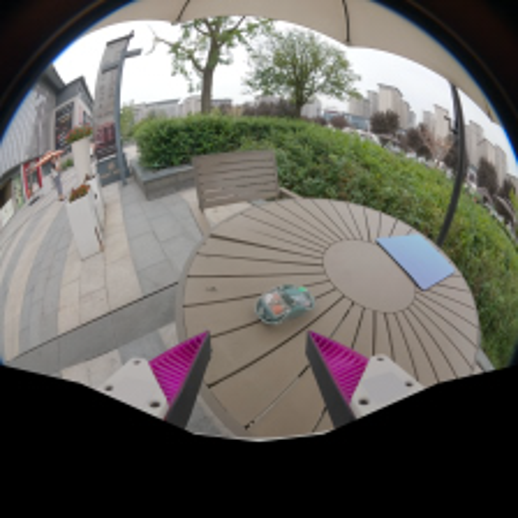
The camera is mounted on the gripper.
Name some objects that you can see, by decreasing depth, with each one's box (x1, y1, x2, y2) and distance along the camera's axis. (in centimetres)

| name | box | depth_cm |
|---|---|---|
| green tree | [331, 116, 349, 130] | 510.8 |
| white planter | [86, 176, 104, 229] | 194.9 |
| wooden slatted chair | [192, 150, 298, 236] | 101.0 |
| blue notebook | [377, 236, 453, 289] | 45.2 |

